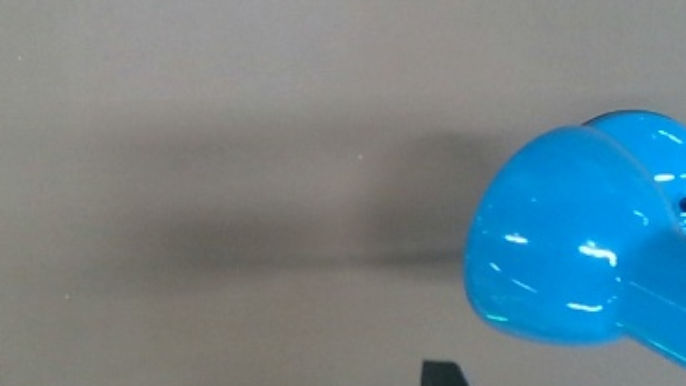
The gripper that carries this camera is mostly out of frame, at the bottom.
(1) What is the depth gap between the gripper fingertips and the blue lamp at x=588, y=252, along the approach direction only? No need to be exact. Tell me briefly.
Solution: 160 millimetres more.
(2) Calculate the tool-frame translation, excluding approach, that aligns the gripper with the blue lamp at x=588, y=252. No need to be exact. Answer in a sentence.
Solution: Move 160 millimetres right and 22 millimetres down.
